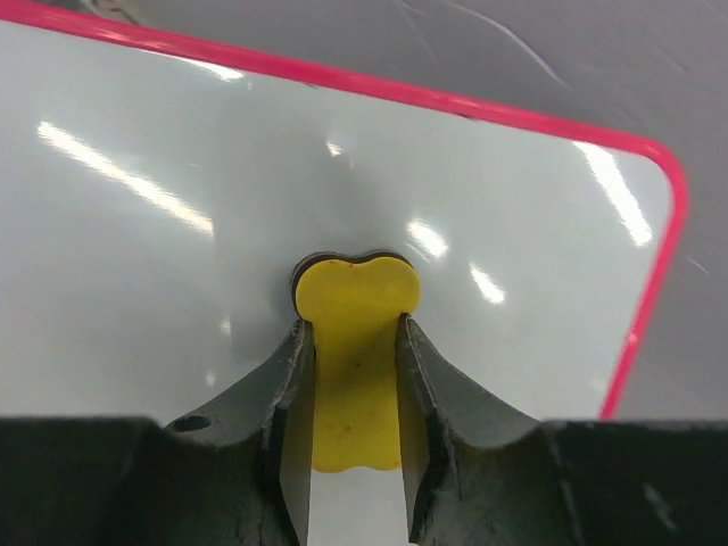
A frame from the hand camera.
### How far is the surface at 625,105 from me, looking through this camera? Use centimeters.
22.0

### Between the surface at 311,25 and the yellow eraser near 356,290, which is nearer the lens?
yellow eraser near 356,290

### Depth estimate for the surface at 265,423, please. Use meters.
0.073

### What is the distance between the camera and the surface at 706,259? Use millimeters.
247

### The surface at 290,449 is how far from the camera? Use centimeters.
8.0

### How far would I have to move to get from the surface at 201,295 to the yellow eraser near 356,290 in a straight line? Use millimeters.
52

